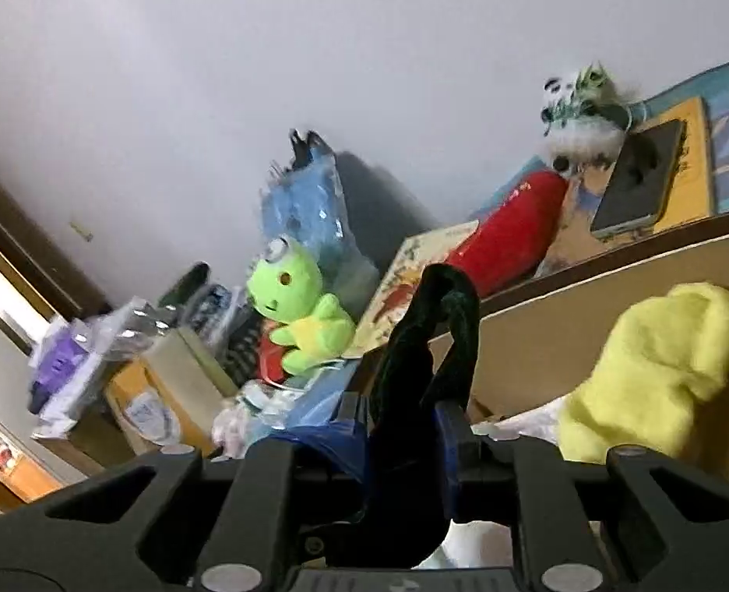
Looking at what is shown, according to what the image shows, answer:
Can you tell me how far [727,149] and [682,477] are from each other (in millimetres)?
518

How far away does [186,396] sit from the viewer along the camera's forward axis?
84.9cm

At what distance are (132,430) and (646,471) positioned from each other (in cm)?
93.1

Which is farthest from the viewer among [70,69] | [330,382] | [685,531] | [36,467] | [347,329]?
[36,467]

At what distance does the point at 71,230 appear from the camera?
1.69 metres

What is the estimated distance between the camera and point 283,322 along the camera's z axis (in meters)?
0.82

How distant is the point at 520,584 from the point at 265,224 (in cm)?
97.2

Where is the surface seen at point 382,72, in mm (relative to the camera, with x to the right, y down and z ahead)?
(22, -297, 737)

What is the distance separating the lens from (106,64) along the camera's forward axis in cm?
99.7

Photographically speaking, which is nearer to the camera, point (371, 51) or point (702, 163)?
point (702, 163)

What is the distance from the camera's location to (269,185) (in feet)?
3.14

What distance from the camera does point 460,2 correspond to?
1.992 feet

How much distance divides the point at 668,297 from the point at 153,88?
0.98 metres

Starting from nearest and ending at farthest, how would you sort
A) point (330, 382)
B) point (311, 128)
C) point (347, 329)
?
point (330, 382)
point (347, 329)
point (311, 128)

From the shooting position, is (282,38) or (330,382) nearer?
(330,382)

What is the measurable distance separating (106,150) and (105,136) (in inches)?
1.99

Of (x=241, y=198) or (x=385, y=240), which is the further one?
(x=241, y=198)

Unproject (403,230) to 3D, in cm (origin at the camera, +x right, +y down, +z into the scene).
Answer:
(6.2, -10.5, 94.0)

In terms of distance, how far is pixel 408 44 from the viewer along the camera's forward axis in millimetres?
685

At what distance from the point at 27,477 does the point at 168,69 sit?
3.72m

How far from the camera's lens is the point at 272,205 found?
3.144ft

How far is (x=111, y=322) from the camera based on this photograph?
1.17m

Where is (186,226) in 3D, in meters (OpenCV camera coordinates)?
(-0.406, -0.155, 1.276)
